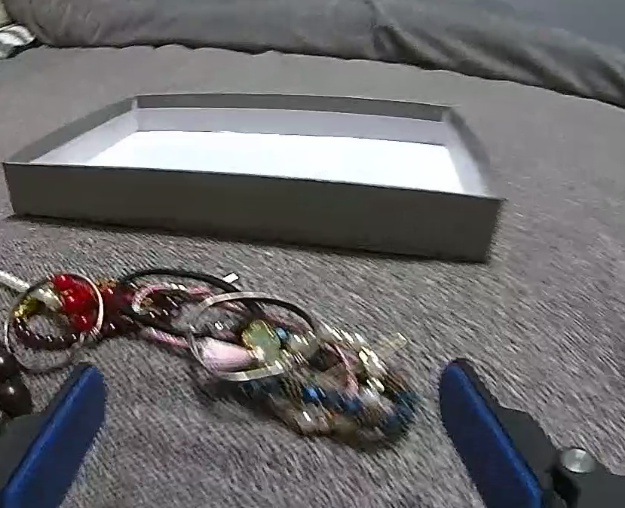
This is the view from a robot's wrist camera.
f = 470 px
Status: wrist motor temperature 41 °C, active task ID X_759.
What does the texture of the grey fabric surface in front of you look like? It has a flecked, woven-looking texture in mottled grey.
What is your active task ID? My active task ID is X_759.
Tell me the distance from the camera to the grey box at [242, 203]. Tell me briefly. Close to 8.9 in.
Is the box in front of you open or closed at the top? The box is open at the top.
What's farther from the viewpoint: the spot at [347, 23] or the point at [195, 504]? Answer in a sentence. The spot at [347, 23] is further away.
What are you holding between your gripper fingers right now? I'm not holding anything between my gripper fingers.
